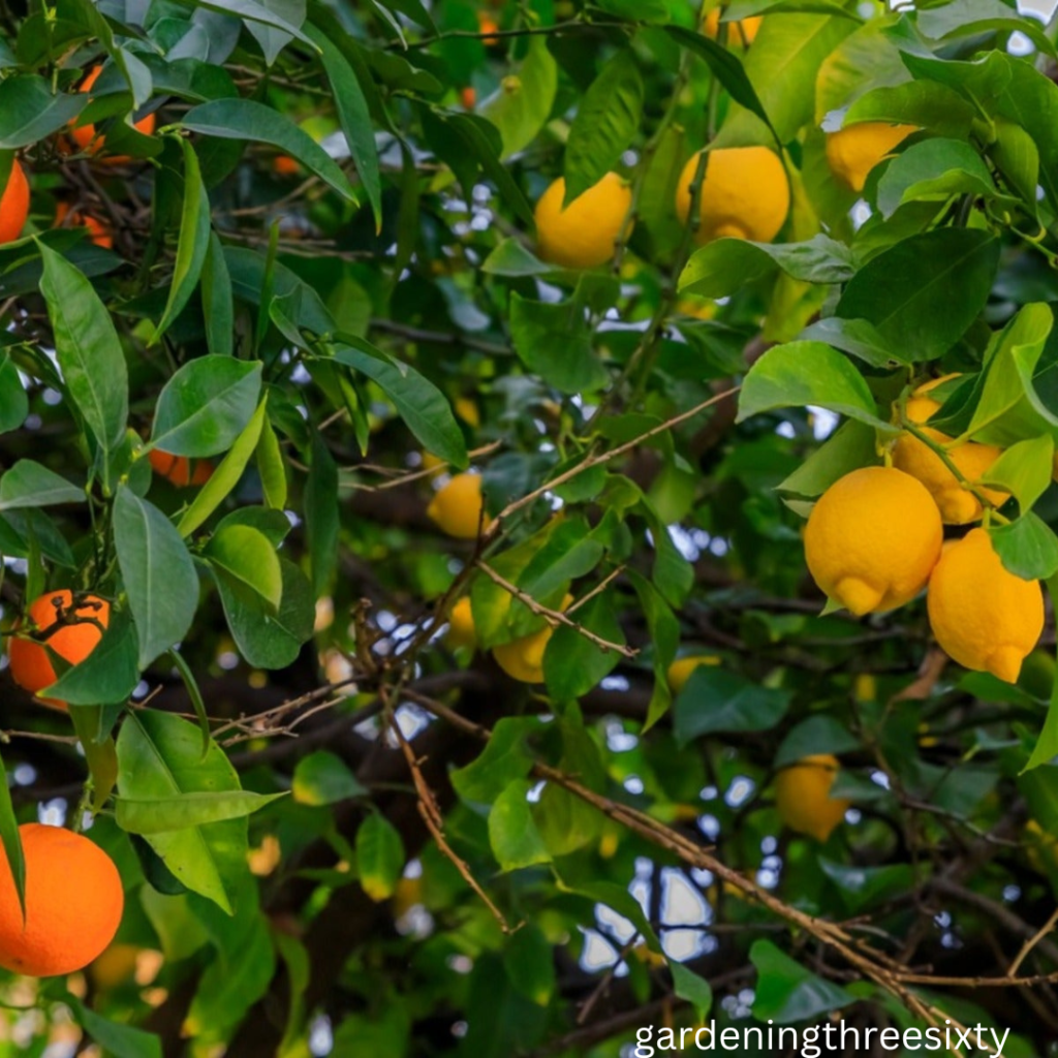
How far from the camera would you say the orange fruit @ <59, 642> is? Round it. Answer: 48 inches
How far from the orange fruit @ <59, 642> is the green leaf @ <87, 349>? Round it. Answer: 9 inches
how far between the spot at pixel <697, 331> and the ripe lemon @ <983, 609>
Round it. Answer: 22 inches
Check whether the distance from the camera to the green leaf @ <87, 349> exceeds 66 inches. Answer: No
How far does the ripe lemon @ <983, 609> lie from the point of view of this shot? Round it. Answer: 44 inches
